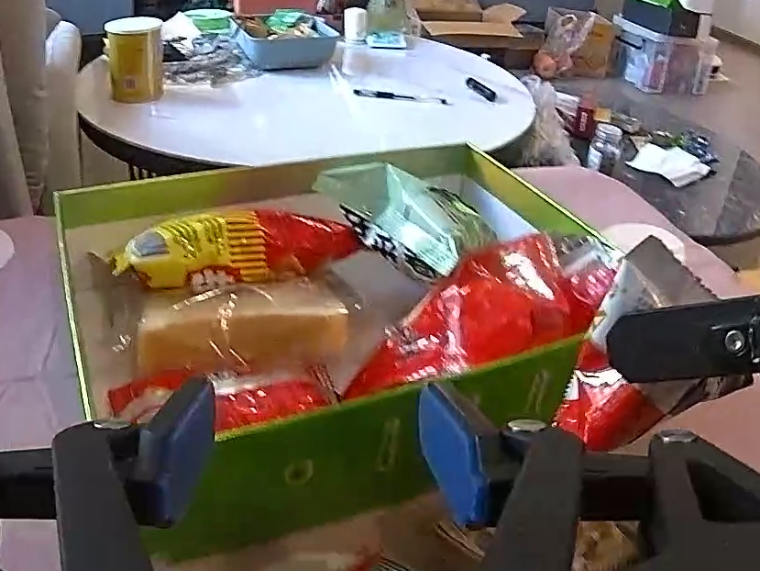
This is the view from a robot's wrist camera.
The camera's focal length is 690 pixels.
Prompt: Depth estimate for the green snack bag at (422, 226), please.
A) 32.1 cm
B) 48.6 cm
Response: A

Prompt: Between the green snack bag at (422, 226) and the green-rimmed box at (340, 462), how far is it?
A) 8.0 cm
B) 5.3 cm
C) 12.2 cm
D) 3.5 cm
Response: C

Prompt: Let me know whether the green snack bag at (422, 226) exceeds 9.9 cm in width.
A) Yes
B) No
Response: B

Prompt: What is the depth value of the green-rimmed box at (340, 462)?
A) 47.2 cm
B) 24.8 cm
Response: B

